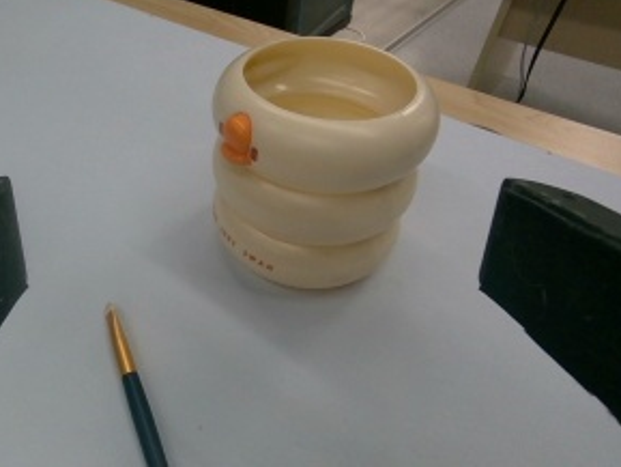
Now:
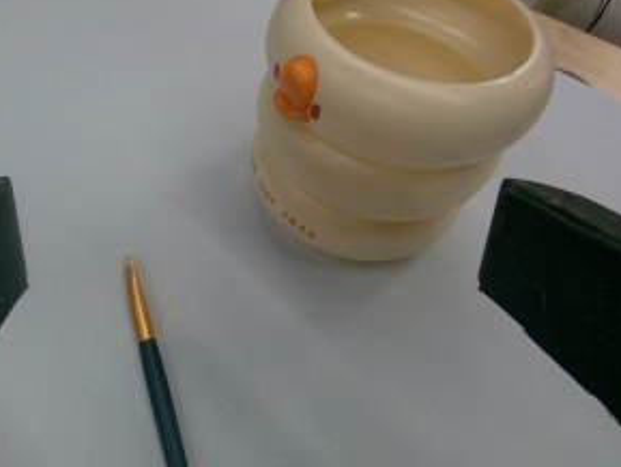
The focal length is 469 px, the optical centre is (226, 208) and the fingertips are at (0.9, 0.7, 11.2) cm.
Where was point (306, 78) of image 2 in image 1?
[243, 128]
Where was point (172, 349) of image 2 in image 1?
[153, 380]
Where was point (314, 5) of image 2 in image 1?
[247, 78]
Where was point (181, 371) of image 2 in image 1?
[162, 399]
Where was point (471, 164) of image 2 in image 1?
[389, 184]
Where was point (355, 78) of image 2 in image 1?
[284, 126]
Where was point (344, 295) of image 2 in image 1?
[307, 320]
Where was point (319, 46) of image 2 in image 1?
[251, 104]
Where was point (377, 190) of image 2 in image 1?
[317, 216]
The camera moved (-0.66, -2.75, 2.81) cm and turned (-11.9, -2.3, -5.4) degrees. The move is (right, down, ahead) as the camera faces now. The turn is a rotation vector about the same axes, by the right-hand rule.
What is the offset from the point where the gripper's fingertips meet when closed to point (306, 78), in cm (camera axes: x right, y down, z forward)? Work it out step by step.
Match in image 1: (243, 128)
Lens distortion: small
With the camera's turn undone = (243, 128) rotated by (11.9, 2.3, 5.4) degrees = (276, 25)
Parallax in y = 25 - 78 = -53 px
Pixels from centre = 25 - 208 = -183 px
Depth = (focal length × move down - pixels from centre × move ahead) / parallax = (469 × (-2.75) - (-183) × 2.81) / (-53) = (-1289.75 - (-514.23)) / (-53) = -775.52 / (-53) = 14.6 cm
Right of the camera = (x - centre x) × depth / focal length = (306 - 226) × 14.6 / 469 = 2.5 cm
Down from the camera = (y - centre y) × depth / focal length = (78 - 208) × 14.6 / 469 = -4.0 cm
Offset = (right, down, depth) - fingertips = (2.5, -4.0, 14.6) - (0.9, 0.7, 11.2) = (1.6, -4.7, 3.4) cm
Would the fingertips close on that exact spot? no
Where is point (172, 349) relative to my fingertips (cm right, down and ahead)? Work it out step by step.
Match in image 1: (153, 380)
Lens distortion: small
With the camera's turn undone = (153, 380) rotated by (11.9, 2.3, 5.4) degrees = (165, 269)
Parallax in y = 269 - 349 = -80 px
Pixels from centre = 269 - 208 = 61 px
Depth = (focal length × move down - pixels from centre × move ahead) / parallax = (469 × (-2.75) - 61 × 2.81) / (-80) = (-1289.75 - 171.41) / (-80) = -1461.16 / (-80) = 18.3 cm
Right of the camera = (x - centre x) × depth / focal length = (172 - 226) × 18.3 / 469 = -2.1 cm
Down from the camera = (y - centre y) × depth / focal length = (349 - 208) × 18.3 / 469 = 5.5 cm
Offset = (right, down, depth) - fingertips = (-2.1, 5.5, 18.3) - (0.9, 0.7, 11.2) = (-3.0, 4.8, 7.1) cm
Would the fingertips close on that exact spot? no
